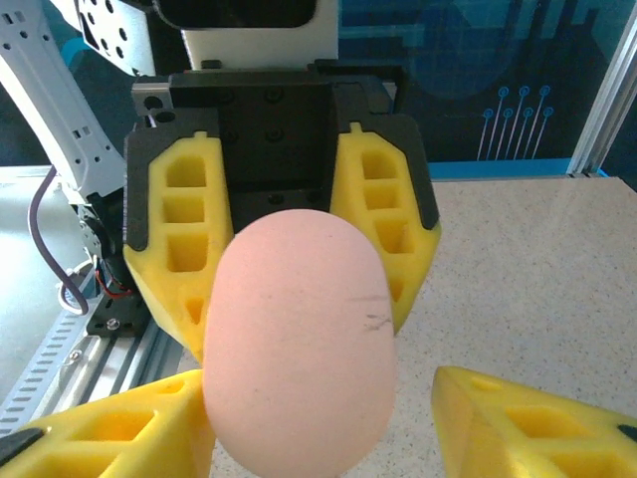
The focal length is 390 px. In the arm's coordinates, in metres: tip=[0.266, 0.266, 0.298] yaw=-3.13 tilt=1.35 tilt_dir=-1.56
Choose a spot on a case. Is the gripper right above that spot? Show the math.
Case: pixel (299, 339)
Where the gripper would land: (325, 387)
Offset right in the image ≈ -0.005 m
Offset up in the image ≈ -0.003 m
Image right, in the arm's axes = (cos(yaw), sin(yaw)) = (cos(-3.13), sin(-3.13)) = (-1.000, -0.012)
Image up, in the arm's axes = (-sin(yaw), cos(yaw)) = (0.012, -1.000)
Move = offset right × image right + offset up × image up = -0.005 × (-1.000, -0.012) + (-0.003) × (0.012, -1.000) = (0.005, 0.003) m
New position = tip + move = (0.266, 0.266) + (0.005, 0.003) = (0.271, 0.269) m
Distance to move = √(0.005² + 0.003²) = 0.006 m
Lined up (within 0.02 m)? 0.006 < 0.02, so yes
